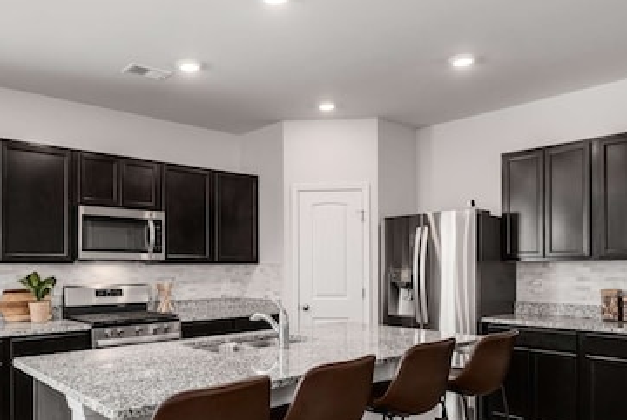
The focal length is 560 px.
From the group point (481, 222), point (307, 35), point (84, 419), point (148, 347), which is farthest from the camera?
point (481, 222)

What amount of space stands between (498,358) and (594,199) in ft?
6.40

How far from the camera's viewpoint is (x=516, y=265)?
502cm

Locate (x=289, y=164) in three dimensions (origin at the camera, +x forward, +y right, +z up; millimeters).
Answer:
(5335, -243, 411)

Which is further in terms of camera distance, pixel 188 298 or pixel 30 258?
pixel 188 298

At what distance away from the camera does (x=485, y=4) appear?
10.5 feet

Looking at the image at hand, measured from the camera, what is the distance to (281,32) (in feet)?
11.2

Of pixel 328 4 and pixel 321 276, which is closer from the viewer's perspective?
pixel 328 4

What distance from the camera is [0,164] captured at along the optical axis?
3.76m

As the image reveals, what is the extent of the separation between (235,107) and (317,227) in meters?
1.33

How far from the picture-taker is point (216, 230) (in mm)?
5149

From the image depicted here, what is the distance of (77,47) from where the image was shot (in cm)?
348

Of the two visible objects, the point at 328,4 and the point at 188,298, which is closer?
the point at 328,4

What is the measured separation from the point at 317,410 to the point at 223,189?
3.53 metres

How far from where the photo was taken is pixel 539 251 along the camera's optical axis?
4.62m

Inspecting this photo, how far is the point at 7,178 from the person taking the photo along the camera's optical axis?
3793mm

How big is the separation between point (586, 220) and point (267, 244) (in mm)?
2684

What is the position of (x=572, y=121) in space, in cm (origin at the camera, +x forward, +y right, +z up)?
(483, 203, 68)

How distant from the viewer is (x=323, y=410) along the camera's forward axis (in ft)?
6.47

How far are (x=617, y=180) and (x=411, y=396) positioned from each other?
8.80 feet

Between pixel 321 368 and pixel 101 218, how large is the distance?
2992mm

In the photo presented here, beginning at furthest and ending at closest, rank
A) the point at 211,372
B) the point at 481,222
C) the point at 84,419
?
the point at 481,222, the point at 211,372, the point at 84,419

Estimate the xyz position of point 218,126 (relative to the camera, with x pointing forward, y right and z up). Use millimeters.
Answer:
(5525, -954, 808)
